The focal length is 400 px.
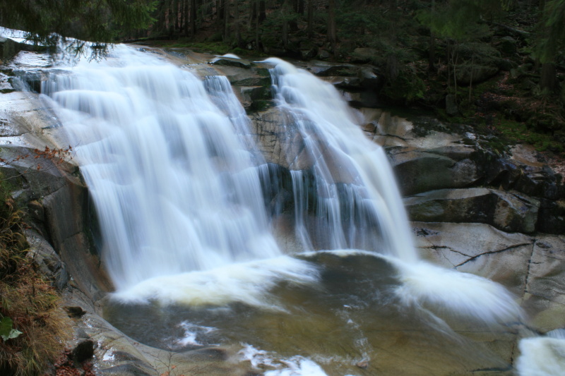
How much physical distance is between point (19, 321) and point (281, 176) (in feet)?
24.0

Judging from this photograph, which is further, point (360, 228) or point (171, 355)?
point (360, 228)

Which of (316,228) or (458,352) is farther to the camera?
(316,228)

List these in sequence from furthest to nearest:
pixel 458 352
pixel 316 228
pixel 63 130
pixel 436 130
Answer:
pixel 436 130, pixel 316 228, pixel 63 130, pixel 458 352

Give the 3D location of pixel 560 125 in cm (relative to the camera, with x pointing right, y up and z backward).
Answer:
(867, 194, -1262)

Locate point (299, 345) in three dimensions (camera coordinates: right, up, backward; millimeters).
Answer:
(247, -2247, -5773)

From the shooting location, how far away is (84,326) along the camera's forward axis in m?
4.82

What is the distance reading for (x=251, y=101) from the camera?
1251 cm

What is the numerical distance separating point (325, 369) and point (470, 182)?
7.73 m

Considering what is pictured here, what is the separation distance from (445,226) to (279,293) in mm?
5383

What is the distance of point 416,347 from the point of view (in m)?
6.06

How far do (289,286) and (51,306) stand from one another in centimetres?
436

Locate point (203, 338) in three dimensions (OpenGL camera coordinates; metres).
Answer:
(-1.13, -2.16, -5.80)

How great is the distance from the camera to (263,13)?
888 inches

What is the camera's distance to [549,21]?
18.4 feet

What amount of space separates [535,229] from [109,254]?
33.2 ft

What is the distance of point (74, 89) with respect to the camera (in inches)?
393

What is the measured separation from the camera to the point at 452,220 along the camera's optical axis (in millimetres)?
10625

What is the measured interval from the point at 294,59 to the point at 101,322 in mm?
14694

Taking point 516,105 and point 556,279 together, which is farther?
point 516,105

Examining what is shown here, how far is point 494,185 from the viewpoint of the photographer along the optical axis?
436 inches

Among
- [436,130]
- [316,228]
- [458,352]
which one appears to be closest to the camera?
[458,352]

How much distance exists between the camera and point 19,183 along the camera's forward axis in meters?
5.88
